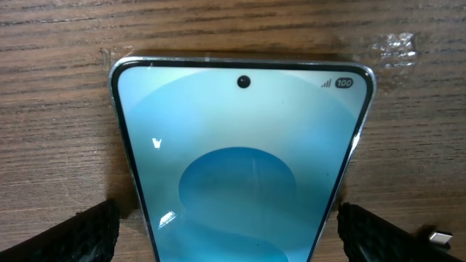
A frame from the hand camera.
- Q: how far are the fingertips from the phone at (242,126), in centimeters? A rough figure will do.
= 4
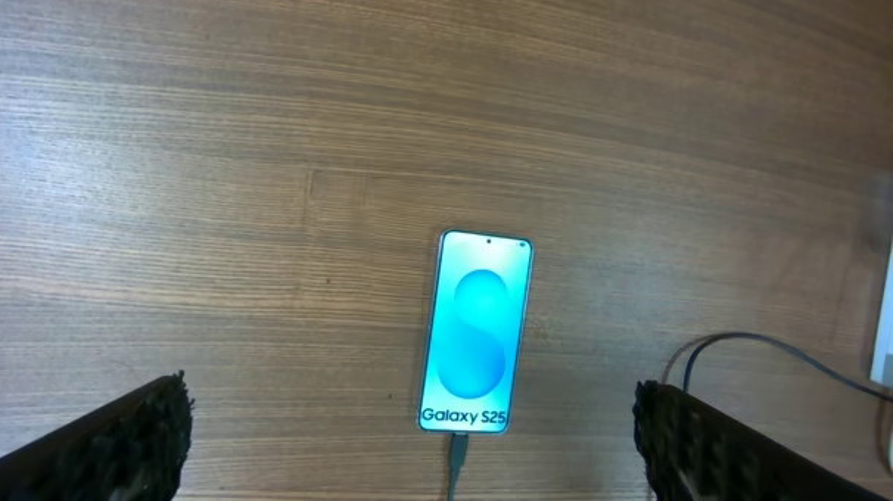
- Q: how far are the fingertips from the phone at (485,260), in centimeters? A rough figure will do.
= 25
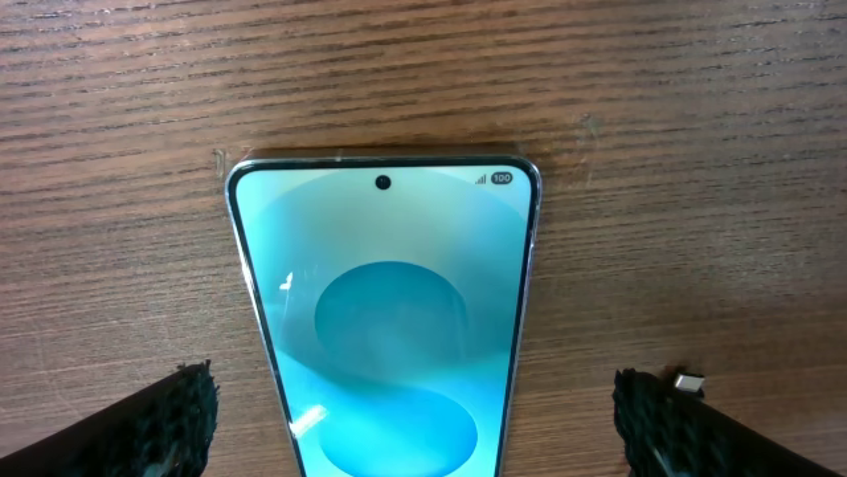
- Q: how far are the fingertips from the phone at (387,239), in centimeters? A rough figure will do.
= 4
